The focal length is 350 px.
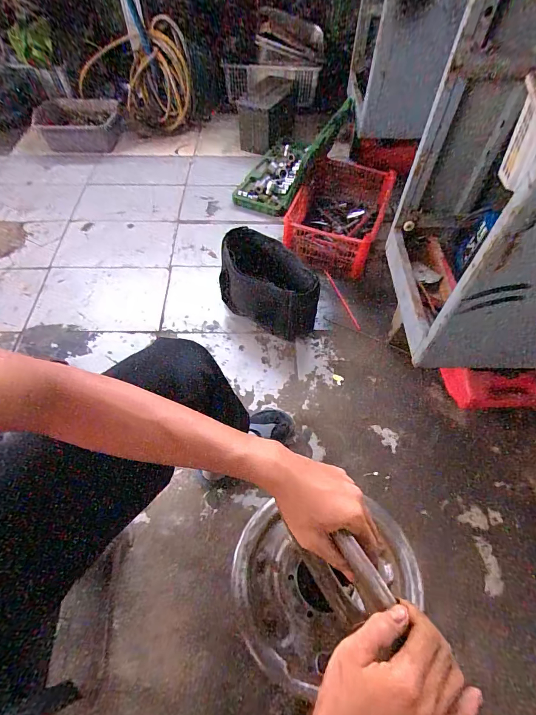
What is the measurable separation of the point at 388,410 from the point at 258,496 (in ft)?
1.31

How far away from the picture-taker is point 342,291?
116.6 cm

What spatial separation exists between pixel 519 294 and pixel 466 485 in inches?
18.15

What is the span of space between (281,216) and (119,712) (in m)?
1.40

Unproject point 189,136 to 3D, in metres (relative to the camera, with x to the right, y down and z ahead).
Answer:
(-0.351, -0.983, 1.637)

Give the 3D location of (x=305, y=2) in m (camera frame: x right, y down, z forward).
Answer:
(0.123, -1.164, 1.238)

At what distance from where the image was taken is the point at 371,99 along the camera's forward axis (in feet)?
4.46

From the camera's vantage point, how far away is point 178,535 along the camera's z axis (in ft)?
2.45

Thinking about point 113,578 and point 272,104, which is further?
point 272,104

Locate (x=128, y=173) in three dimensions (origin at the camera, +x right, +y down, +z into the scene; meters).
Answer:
(-0.541, -0.708, 1.406)

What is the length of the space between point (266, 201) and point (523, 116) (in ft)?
2.68

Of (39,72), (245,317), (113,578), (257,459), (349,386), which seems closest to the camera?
(257,459)

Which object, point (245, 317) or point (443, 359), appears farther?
point (245, 317)

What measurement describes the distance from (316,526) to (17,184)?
1548 mm

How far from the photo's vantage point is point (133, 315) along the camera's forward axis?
1057mm

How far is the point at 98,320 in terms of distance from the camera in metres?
1.04

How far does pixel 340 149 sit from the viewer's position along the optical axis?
1.58 m

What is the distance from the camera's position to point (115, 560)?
70.5 centimetres

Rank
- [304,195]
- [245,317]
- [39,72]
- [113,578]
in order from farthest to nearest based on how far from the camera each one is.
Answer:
[39,72], [304,195], [245,317], [113,578]

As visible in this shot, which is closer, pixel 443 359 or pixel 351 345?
pixel 443 359

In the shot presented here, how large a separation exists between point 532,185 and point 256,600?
0.70 meters

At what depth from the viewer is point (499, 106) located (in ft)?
2.37

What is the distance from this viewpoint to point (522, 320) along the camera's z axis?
2.174 ft
